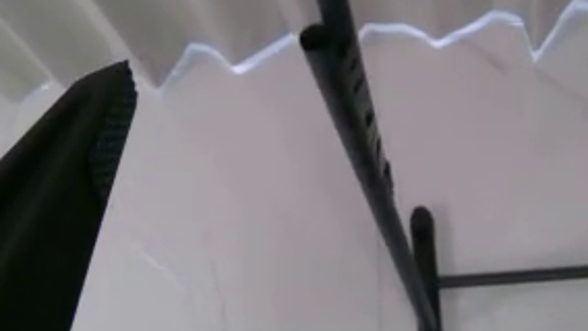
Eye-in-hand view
Prompt: Could you estimate how far the point at (562, 36) is from the camera in cm? Just the number.
Response: 123.7

Prompt: Could you estimate how far the point at (574, 313) is from the camera in cm? Just the number.
Response: 101.1

Prompt: Could you estimate how far the point at (164, 193) is from the camera in cm? Just the number.
Response: 129.3

